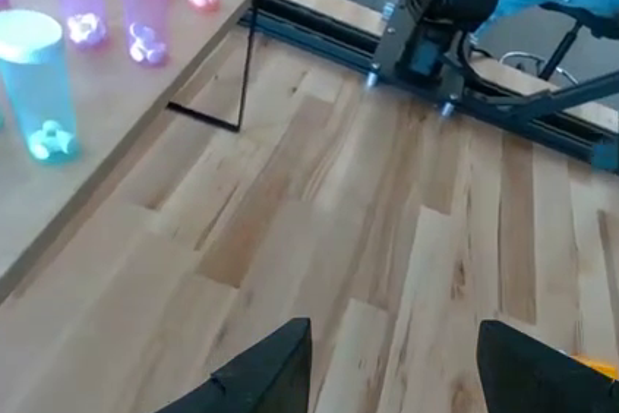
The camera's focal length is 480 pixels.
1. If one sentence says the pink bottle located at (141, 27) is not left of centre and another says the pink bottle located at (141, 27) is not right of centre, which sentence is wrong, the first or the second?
the first
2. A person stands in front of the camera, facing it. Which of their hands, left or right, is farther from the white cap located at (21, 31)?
left
